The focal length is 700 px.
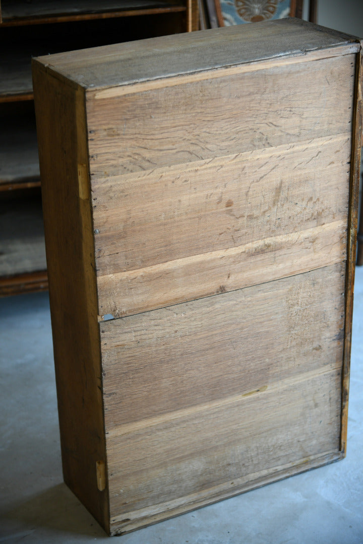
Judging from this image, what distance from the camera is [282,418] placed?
183 cm

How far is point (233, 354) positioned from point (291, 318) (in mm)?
177

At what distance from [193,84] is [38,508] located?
1139 mm

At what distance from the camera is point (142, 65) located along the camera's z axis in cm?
145

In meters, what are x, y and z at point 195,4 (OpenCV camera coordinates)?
(0.05, -0.93, 2.43)

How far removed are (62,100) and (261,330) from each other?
72 cm

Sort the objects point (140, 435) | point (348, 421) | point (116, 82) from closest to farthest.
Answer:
point (116, 82)
point (140, 435)
point (348, 421)

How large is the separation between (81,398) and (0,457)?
18.9 inches

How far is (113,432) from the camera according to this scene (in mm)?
1616

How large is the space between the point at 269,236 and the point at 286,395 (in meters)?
0.44

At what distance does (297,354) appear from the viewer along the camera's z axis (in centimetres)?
179

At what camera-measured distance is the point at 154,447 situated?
1681 mm

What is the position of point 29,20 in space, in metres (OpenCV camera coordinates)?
(-0.50, -0.83, 2.32)

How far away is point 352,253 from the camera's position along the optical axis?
176 centimetres

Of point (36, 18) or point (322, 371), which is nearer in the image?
point (322, 371)

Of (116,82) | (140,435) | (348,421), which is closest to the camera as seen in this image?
(116,82)

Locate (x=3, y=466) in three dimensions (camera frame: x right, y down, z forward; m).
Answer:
(-0.50, 0.55, 1.97)

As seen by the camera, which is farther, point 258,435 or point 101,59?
point 258,435

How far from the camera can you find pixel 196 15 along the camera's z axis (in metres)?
2.47

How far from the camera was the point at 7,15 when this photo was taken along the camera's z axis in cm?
234

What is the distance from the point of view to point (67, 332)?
1686 millimetres

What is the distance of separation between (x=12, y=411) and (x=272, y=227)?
1.08m

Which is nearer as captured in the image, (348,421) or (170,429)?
(170,429)
